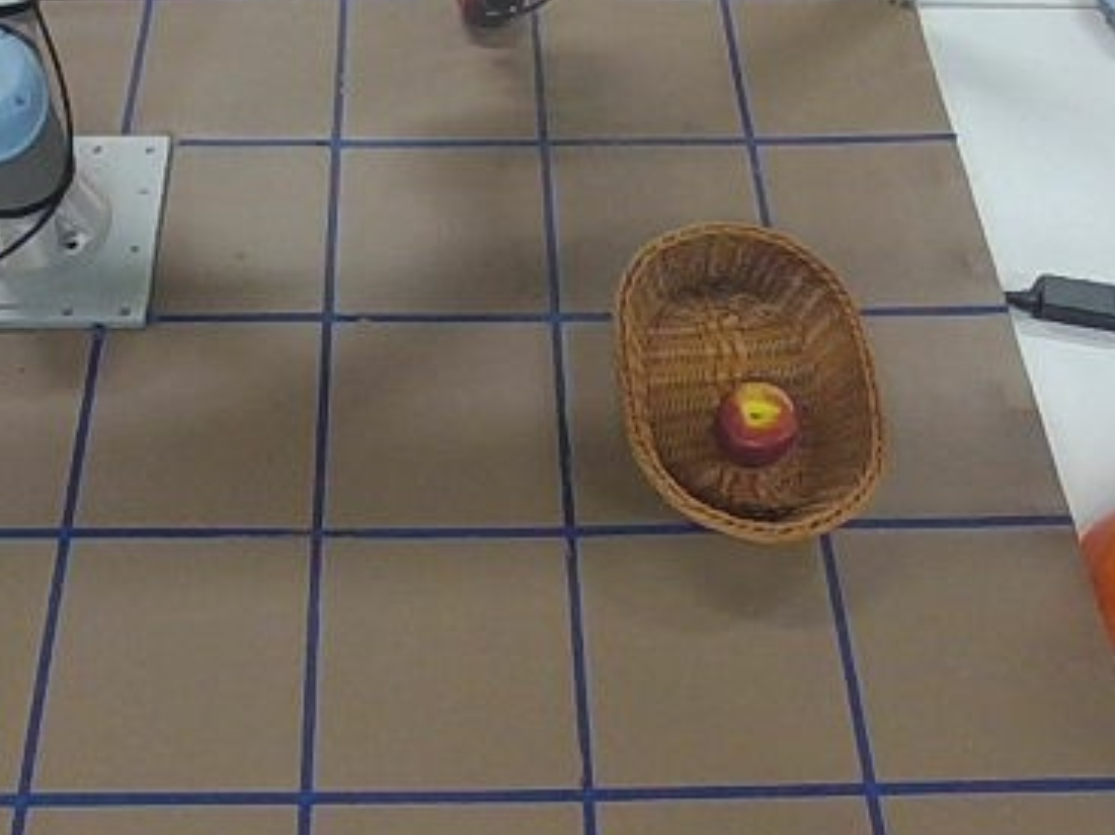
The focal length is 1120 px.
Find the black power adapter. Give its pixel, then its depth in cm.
(1058, 299), 125.9 cm
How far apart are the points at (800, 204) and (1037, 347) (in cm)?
30.6
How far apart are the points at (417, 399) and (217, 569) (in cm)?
25.8
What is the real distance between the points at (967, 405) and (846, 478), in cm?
19.4
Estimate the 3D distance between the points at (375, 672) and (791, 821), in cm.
37.1
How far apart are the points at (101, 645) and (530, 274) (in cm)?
56.9
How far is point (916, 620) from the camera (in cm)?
101.2
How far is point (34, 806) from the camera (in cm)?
94.4
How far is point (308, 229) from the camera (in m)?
1.23
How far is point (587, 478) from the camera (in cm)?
108.8
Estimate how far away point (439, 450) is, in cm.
110.5
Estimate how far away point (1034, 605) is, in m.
1.02
